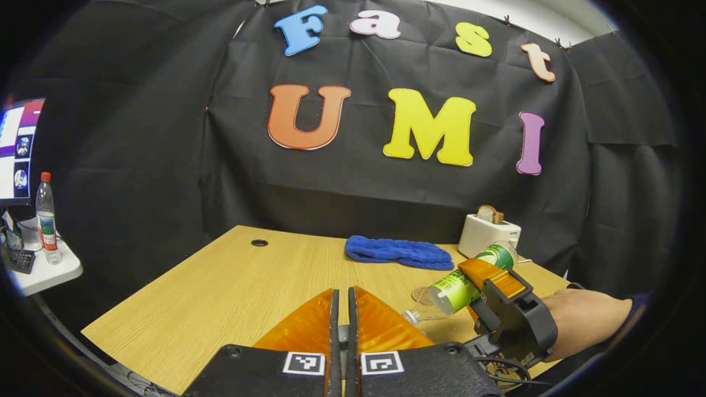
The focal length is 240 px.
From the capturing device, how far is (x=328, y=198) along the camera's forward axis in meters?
0.795

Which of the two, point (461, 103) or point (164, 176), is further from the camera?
point (461, 103)

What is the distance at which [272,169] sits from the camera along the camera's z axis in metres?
0.793

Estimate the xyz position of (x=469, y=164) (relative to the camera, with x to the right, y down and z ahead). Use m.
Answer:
(0.429, -0.140, 0.765)

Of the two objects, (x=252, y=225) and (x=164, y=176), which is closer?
(x=164, y=176)

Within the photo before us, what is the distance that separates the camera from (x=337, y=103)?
796 millimetres

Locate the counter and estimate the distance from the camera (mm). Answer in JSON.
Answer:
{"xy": [219, 284], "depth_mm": 385}

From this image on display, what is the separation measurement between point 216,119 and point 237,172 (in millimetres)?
268

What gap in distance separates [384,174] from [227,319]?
2.196 feet

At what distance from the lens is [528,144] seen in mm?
715

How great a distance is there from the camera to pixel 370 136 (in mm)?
789

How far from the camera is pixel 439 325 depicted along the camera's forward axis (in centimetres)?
34.9

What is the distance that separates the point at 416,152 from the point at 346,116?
0.293m

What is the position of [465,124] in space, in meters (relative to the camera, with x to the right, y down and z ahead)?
(0.428, -0.310, 0.757)

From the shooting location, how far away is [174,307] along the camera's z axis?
26.4 centimetres

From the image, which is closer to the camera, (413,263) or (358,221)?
(413,263)

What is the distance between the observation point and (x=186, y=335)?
0.704 feet

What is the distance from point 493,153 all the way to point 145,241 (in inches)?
51.70
